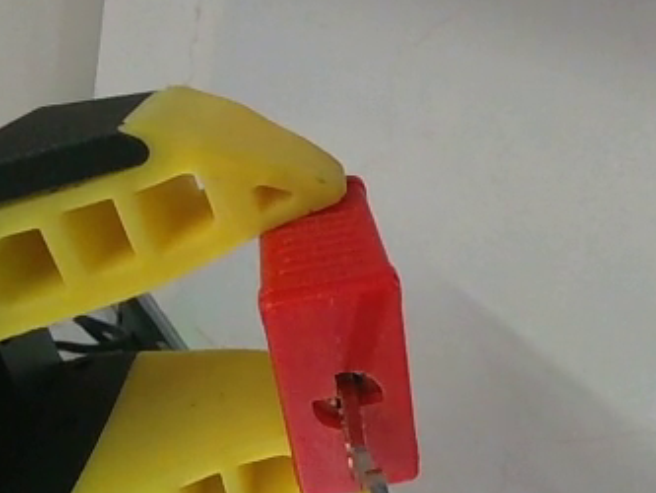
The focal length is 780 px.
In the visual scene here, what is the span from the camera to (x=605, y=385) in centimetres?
21.7

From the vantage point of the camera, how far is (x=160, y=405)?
0.522 ft

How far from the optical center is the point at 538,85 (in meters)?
0.24

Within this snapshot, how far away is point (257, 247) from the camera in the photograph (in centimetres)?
41.0

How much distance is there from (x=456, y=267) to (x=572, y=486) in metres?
0.09

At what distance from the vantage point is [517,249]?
248 millimetres

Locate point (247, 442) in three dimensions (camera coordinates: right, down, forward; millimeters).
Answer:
(-14, 35, 138)

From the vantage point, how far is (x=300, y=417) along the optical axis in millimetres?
118

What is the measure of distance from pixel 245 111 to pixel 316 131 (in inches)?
8.57

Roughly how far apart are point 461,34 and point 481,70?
0.058 feet

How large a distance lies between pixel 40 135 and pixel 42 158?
11mm

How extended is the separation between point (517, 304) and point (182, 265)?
14.9cm

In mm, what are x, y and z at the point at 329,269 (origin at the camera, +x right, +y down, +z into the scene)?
(0, 3, 113)

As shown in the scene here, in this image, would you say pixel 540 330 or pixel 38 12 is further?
pixel 38 12

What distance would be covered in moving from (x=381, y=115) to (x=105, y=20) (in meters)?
0.40

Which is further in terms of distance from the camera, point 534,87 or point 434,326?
point 434,326

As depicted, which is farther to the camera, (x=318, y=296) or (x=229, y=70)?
(x=229, y=70)

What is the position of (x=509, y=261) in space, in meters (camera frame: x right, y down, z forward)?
(0.060, 0.005, 0.251)

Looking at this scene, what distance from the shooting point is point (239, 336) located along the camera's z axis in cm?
42.7

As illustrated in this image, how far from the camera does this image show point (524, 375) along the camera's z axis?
0.24 m

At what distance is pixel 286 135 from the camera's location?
0.14 meters

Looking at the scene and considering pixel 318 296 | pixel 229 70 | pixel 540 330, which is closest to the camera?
pixel 318 296

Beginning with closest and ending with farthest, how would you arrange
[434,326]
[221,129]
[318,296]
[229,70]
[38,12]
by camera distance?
[318,296] < [221,129] < [434,326] < [229,70] < [38,12]
